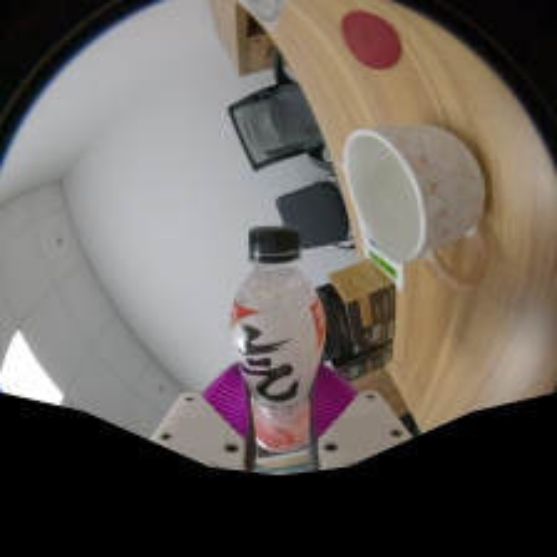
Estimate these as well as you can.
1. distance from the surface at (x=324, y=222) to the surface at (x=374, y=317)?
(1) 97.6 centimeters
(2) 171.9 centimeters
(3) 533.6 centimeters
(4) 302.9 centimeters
(1) 97.6 centimeters
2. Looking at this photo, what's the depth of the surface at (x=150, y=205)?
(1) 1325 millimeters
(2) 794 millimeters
(1) 1325 millimeters
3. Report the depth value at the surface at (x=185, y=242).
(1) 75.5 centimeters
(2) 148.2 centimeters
(2) 148.2 centimeters
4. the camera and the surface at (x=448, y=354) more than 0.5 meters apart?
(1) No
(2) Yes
(1) No
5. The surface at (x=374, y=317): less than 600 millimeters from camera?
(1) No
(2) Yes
(2) Yes
